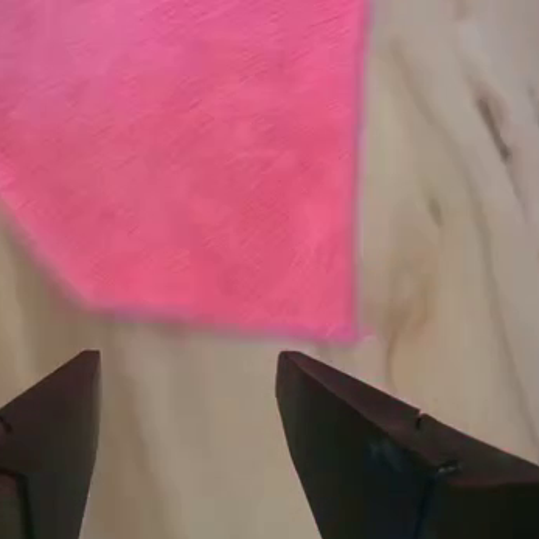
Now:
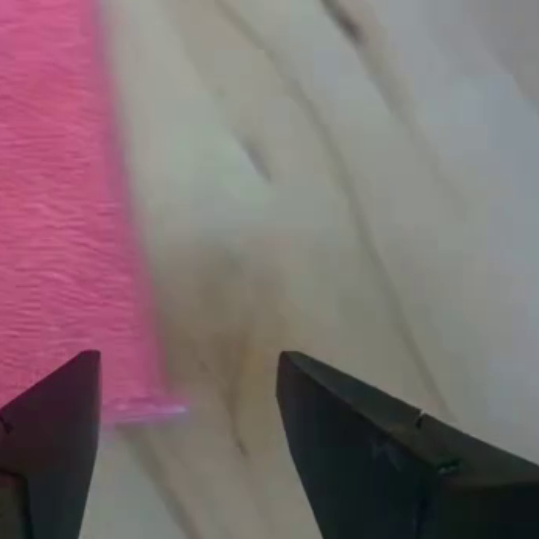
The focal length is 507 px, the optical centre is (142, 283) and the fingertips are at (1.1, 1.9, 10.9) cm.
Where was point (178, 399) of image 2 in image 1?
[370, 332]
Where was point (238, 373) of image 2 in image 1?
[395, 336]
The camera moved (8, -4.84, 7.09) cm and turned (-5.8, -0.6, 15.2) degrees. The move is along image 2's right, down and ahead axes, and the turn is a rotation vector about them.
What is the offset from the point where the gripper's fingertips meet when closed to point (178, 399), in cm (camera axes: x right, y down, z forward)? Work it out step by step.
Match in image 1: (370, 332)
Lens distortion: small
Corrected for the turn = (370, 332) rotated by (5.8, 0.6, -15.2) degrees = (375, 219)
Parallax in x = 375 − 178 = 197 px
Pixels from centre = 375 − 142 = 233 px
Depth = (focal length × move right − pixels from centre × move ahead) ÷ parallax = (507 × 8 − 233 × 7.09) ÷ 197 = (4056 − 1651.97) ÷ 197 = 2404.03 ÷ 197 = 12.2 cm
Right of the camera = (x − centre x) × depth ÷ focal length = (178 − 142) × 12.2 ÷ 507 = 0.9 cm
Down from the camera = (y − centre y) × depth ÷ focal length = (399 − 283) × 12.2 ÷ 507 = 2.8 cm
From the fingertips = (right, down, depth) − fingertips = (0.9, 2.8, 12.2) − (1.1, 1.9, 10.9) = (-0.2, 0.9, 1.3) cm
If I closed now, would that point be between the fingertips? maybe
